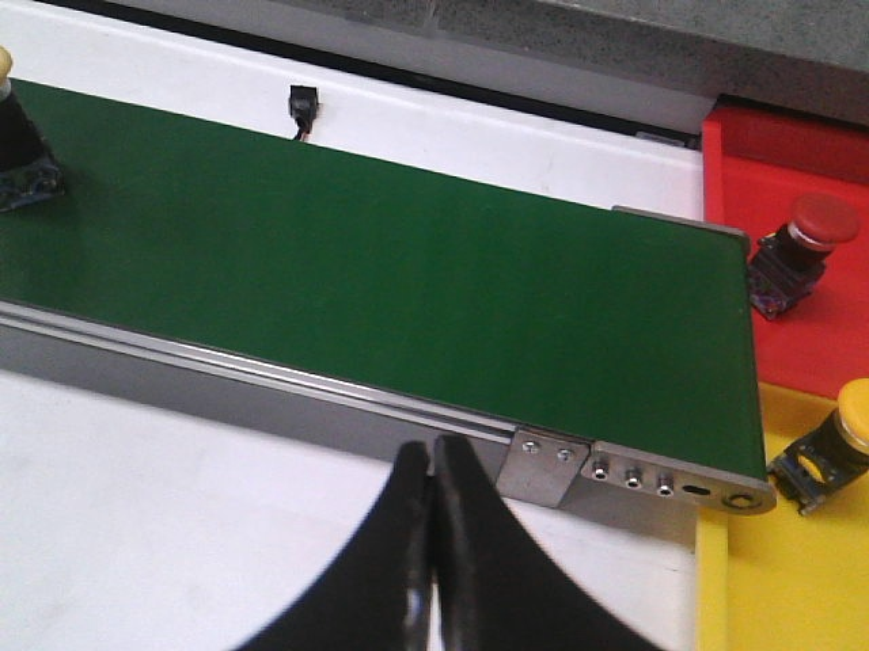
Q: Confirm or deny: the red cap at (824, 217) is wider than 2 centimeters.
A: Yep.
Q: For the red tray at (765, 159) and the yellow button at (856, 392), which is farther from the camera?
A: red tray
